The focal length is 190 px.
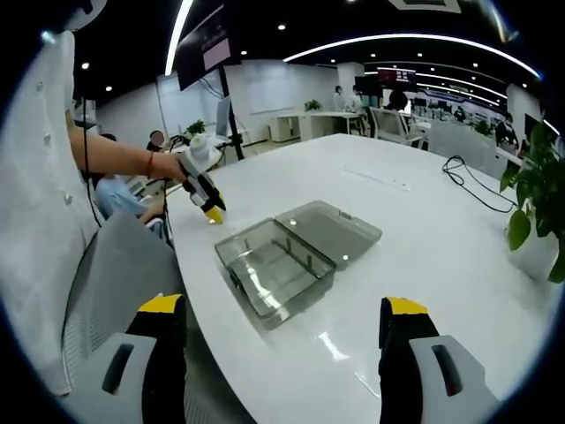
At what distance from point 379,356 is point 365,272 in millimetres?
133

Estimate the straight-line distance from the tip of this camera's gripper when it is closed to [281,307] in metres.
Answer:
0.071

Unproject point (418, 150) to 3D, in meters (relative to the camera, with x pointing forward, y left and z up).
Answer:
(0.781, -0.739, 0.359)

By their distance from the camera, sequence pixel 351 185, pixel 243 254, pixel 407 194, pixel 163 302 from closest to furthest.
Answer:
pixel 163 302 → pixel 243 254 → pixel 407 194 → pixel 351 185

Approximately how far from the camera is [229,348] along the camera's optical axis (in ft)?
0.600

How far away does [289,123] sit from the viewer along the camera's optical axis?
453.5 cm

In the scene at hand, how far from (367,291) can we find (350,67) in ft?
20.967

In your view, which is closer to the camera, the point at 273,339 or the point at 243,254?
the point at 273,339

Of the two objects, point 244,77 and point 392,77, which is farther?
point 244,77

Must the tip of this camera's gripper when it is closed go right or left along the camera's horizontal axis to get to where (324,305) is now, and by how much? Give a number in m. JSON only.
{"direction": "right", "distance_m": 0.051}

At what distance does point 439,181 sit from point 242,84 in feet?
17.311

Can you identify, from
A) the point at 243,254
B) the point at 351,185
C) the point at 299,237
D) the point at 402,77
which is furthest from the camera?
the point at 402,77

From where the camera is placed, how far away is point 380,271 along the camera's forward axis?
0.250m

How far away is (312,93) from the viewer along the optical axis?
16.526 feet

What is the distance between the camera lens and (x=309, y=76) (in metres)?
4.762

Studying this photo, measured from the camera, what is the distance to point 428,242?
27.2cm

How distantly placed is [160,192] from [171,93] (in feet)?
9.155

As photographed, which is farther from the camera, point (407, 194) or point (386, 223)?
point (407, 194)

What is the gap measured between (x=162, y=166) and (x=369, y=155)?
30.29 inches

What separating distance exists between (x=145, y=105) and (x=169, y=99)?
0.699 m

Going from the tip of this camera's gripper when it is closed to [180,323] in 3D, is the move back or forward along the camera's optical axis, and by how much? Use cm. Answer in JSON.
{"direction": "back", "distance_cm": 4.9}

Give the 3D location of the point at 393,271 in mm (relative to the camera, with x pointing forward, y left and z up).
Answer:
(244, -170, -86)

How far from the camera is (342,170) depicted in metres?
0.603

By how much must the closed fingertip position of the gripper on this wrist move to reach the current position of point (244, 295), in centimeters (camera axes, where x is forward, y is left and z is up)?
(9.4, 5.2, -3.9)

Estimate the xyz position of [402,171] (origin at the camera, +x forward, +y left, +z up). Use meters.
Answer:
(0.548, -0.418, 0.156)

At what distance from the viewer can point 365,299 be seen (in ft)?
0.711

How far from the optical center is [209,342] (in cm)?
18.8
